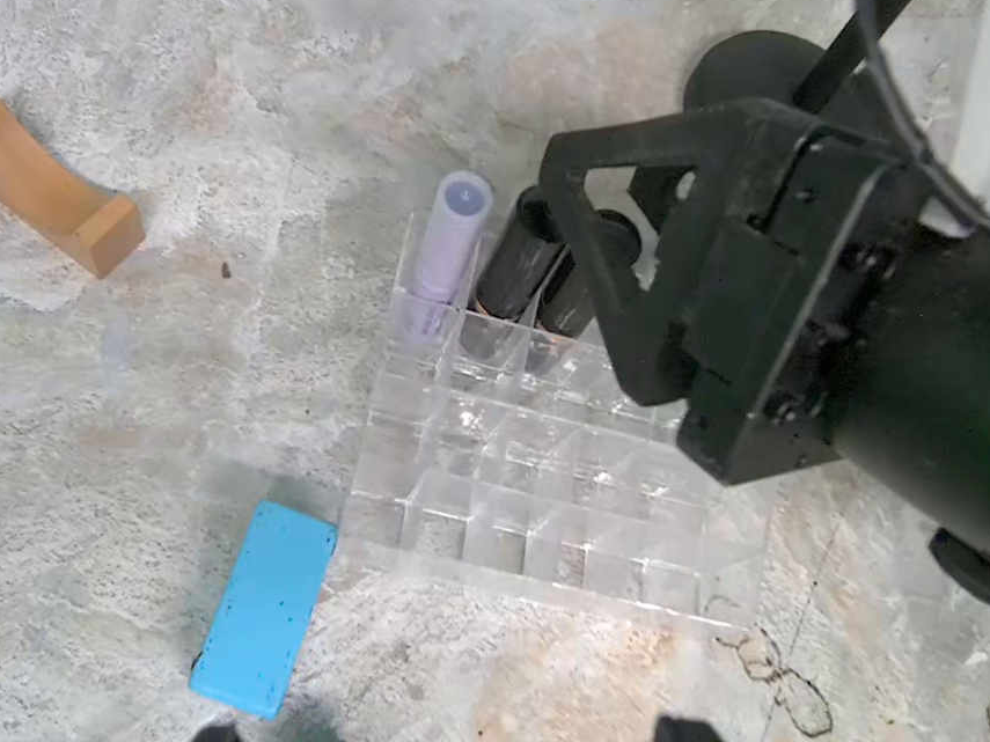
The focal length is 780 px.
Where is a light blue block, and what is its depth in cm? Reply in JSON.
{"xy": [266, 607], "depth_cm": 24.4}
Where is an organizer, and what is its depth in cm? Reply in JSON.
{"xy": [542, 478], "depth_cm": 30.9}
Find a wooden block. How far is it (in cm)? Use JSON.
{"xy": [46, 184], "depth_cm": 30.5}
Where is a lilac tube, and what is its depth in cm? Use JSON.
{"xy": [444, 245], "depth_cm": 24.3}
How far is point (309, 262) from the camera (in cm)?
33.1
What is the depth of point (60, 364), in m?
0.29
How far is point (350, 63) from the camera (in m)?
0.38
